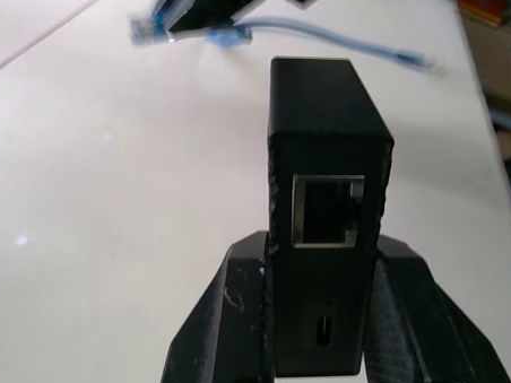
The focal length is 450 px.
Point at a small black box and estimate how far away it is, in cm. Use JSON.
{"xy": [330, 139], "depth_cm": 7.6}
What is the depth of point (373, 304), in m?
0.085
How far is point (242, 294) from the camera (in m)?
0.072
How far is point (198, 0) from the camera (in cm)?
17.2
